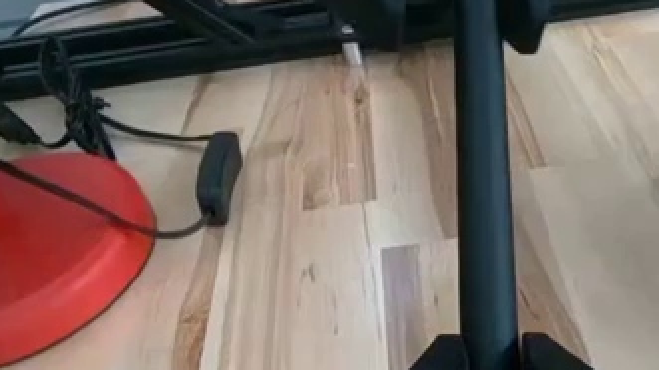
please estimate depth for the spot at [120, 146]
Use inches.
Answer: 18.5 inches
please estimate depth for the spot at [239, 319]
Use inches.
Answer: 12.7 inches
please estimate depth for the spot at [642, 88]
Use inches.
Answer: 16.1 inches
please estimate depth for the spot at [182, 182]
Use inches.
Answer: 16.6 inches
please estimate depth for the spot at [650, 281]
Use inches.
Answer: 11.2 inches
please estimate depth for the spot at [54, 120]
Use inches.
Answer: 20.0 inches
